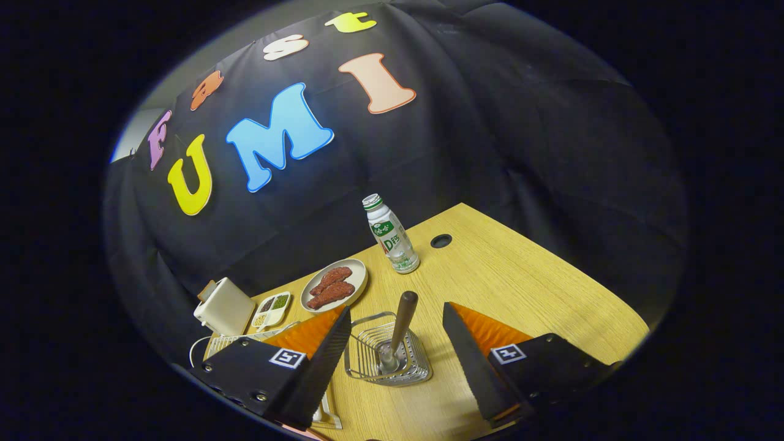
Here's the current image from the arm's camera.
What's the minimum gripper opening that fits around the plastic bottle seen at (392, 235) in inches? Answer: 2.5
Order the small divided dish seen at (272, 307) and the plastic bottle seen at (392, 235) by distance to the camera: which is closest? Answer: plastic bottle
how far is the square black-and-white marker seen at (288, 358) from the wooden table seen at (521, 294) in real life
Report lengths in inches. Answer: 12.1
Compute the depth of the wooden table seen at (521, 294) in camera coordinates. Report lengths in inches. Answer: 9.8
